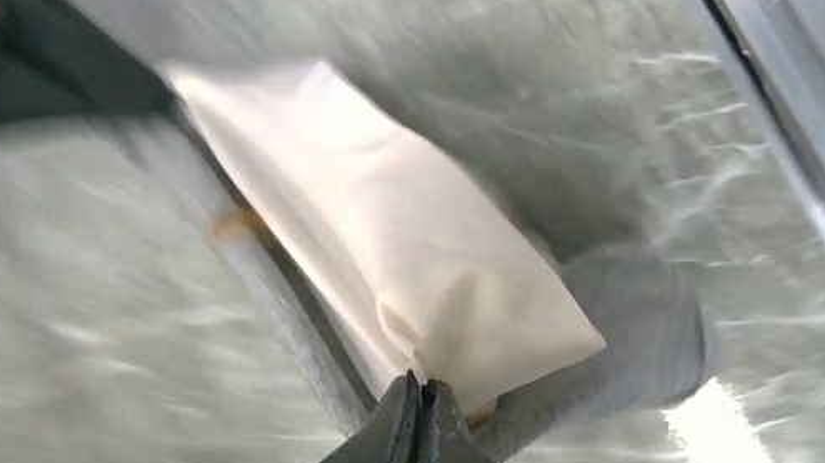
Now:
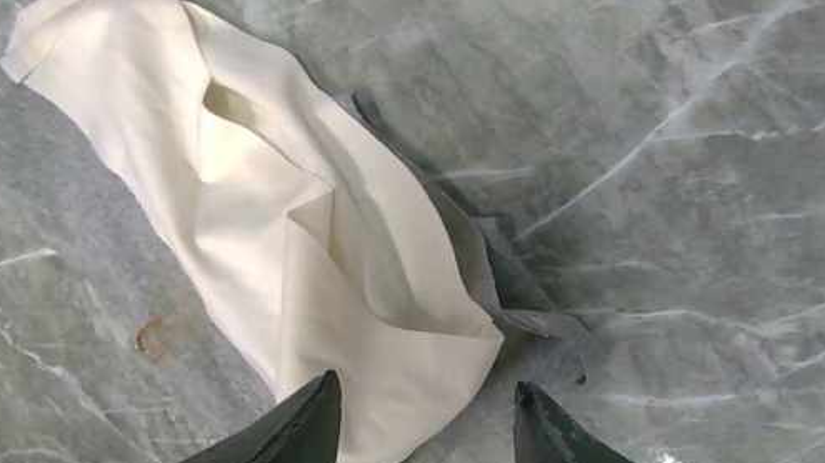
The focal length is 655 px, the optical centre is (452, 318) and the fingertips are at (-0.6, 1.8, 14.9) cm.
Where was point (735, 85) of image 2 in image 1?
[696, 227]
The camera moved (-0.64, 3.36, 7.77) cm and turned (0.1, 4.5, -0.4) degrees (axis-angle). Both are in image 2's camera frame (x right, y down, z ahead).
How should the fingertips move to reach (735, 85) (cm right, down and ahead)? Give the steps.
In image 1: (696, 227)
Lens distortion: small
With the camera's turn undone = (696, 227) rotated by (-0.1, -4.5, 0.4) degrees = (640, 232)
Disparity in y = 232 - 85 = 147 px
Pixels from centre = 232 - 318 = -86 px
Depth = (focal length * move down - pixels from centre * move ahead) / disparity = (655 * 3.36 - (-86) * 7.77) / 147 = (2200.8 - (-668.22)) / 147 = 2869.02 / 147 = 19.5 cm
Right of the camera = (x - centre x) * depth / focal length = (735 - 452) * 19.5 / 655 = 8.4 cm
Down from the camera = (y - centre y) * depth / focal length = (85 - 318) * 19.5 / 655 = -6.9 cm
Offset = (right, down, depth) - fingertips = (8.4, -6.9, 19.5) - (-0.6, 1.8, 14.9) = (9.0, -8.7, 4.6) cm
Would the fingertips close on that exact spot? no
